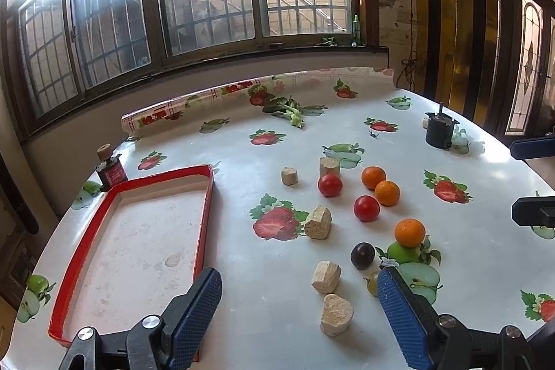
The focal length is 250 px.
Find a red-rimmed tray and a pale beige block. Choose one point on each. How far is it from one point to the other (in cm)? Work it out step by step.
Red-rimmed tray: pixel (138, 253), depth ~ 28.3 cm
Pale beige block: pixel (316, 224), depth ~ 28.2 cm
Difference across the image ~ 23.9 cm
Depth difference = 28.3 - 28.2 = 0.1 cm
Distance = sqrt(difference across the image**2 + depth difference**2) = sqrt(23.9**2 + 0.1**2) = 23.9 cm
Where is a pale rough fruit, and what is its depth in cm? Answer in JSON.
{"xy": [337, 310], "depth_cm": 19.1}
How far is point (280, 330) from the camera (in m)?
0.208
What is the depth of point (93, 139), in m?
1.244
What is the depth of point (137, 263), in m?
0.269
